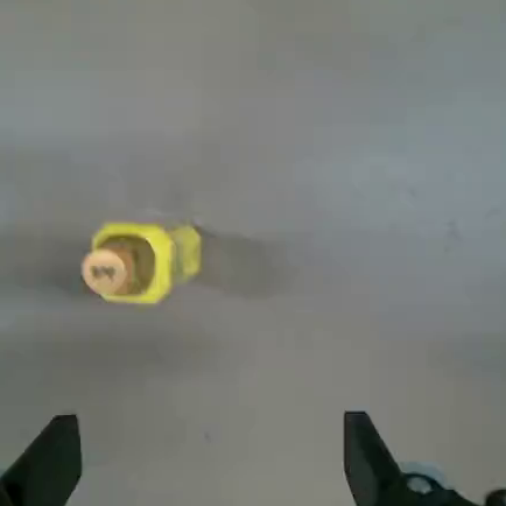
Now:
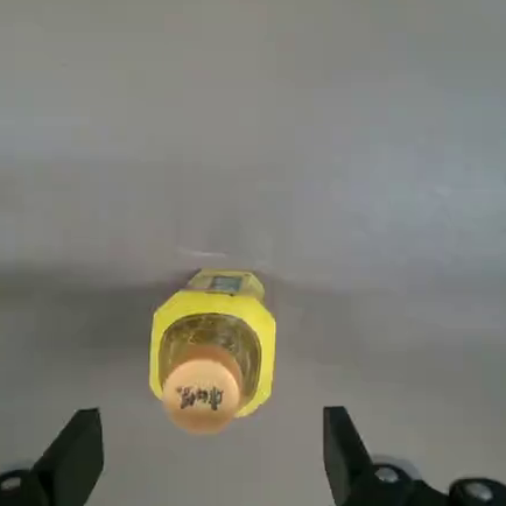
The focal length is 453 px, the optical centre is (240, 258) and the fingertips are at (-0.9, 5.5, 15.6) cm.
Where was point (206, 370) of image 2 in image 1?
[106, 257]
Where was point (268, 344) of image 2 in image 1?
[163, 253]
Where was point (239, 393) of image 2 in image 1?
[128, 272]
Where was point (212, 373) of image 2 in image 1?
[110, 258]
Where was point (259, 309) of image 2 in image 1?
[158, 231]
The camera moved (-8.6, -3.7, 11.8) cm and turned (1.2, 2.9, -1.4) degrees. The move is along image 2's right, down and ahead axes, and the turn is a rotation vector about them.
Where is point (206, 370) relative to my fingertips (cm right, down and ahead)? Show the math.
In image 1: (106, 257)
Lens distortion: small
With the camera's turn undone = (106, 257) rotated by (-1.2, -2.9, 1.4) degrees = (81, 263)
Parallax in x = 81 − 206 = -125 px
Pixels from centre = 81 − 240 = -159 px
Depth = (focal length × move right − pixels from centre × move ahead) ÷ parallax = (453 × (-8.6) − (-159) × 11.8) ÷ (-125) = (-3895.8 − (-1876.2)) ÷ (-125) = -2019.6 ÷ (-125) = 16.2 cm
Right of the camera = (x − centre x) × depth ÷ focal length = (206 − 240) × 16.2 ÷ 453 = -1.2 cm
Down from the camera = (y − centre y) × depth ÷ focal length = (370 − 258) × 16.2 ÷ 453 = 4.0 cm
From the fingertips = (right, down, depth) − fingertips = (-1.2, 4.0, 16.2) − (-0.9, 5.5, 15.6) = (-0.3, -1.5, 0.6) cm
If I closed now, would that point be between the fingertips? maybe
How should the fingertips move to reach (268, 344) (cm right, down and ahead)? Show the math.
In image 1: (163, 253)
Lens distortion: small
With the camera's turn undone = (163, 253) rotated by (-1.2, -2.9, 1.4) degrees = (139, 260)
Parallax in x = 139 − 268 = -129 px
Pixels from centre = 139 − 240 = -101 px
Depth = (focal length × move right − pixels from centre × move ahead) ÷ parallax = (453 × (-8.6) − (-101) × 11.8) ÷ (-129) = (-3895.8 − (-1191.8)) ÷ (-129) = -2704 ÷ (-129) = 21.0 cm
Right of the camera = (x − centre x) × depth ÷ focal length = (268 − 240) × 21.0 ÷ 453 = 1.3 cm
Down from the camera = (y − centre y) × depth ÷ focal length = (344 − 258) × 21.0 ÷ 453 = 4.0 cm
From the fingertips = (right, down, depth) − fingertips = (1.3, 4.0, 21.0) − (-0.9, 5.5, 15.6) = (2.2, -1.5, 5.4) cm
If I closed now, would that point be between the fingertips? no
